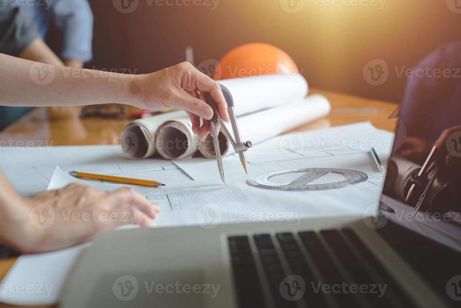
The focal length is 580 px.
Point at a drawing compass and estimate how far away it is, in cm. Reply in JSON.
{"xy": [230, 136], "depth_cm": 95.5}
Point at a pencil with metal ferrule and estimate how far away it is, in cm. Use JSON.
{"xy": [116, 178], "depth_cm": 94.4}
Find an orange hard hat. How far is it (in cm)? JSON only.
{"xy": [255, 62], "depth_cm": 150.6}
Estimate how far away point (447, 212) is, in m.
0.67
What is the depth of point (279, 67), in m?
1.50
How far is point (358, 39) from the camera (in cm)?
197.7
